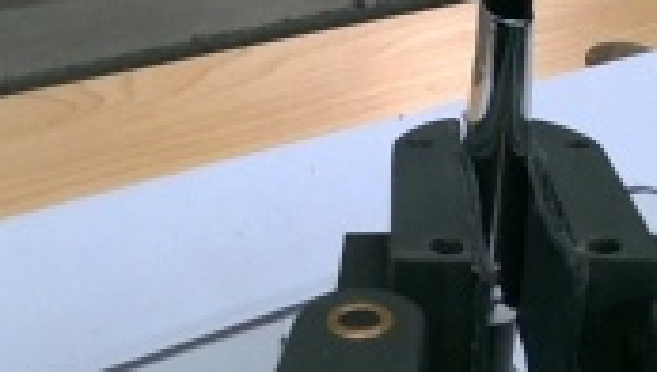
Input: checking depth order, pixel column 93, row 260 or the makeup brush located at column 503, row 9 nearer the camera?
Output: makeup brush located at column 503, row 9
Input: Tell me how far it is between pixel column 168, row 248 and the makeup brush located at column 503, row 9. Use cm. Roughly is fine. Number only.
Output: 21
Input: Which one's further back, pixel column 168, row 248 or pixel column 187, row 119?
Output: pixel column 187, row 119
